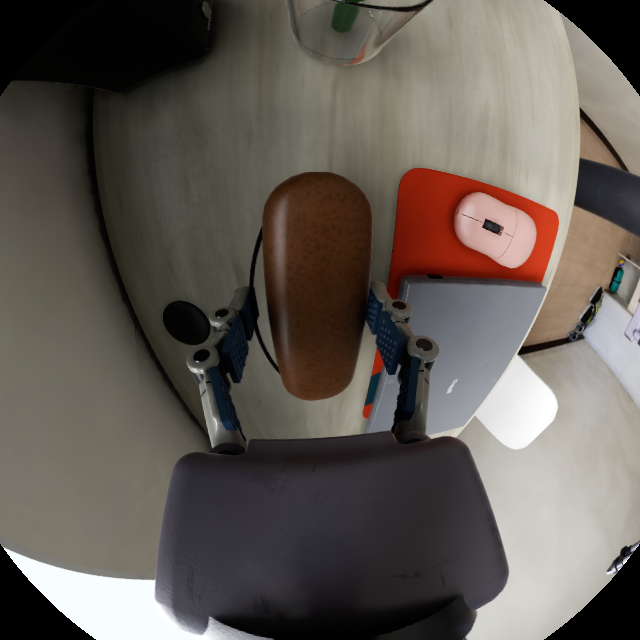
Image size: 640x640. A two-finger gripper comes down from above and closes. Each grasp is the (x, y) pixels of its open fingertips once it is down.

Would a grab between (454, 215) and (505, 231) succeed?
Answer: No

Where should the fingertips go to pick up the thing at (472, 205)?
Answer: [[477, 262], [502, 191]]

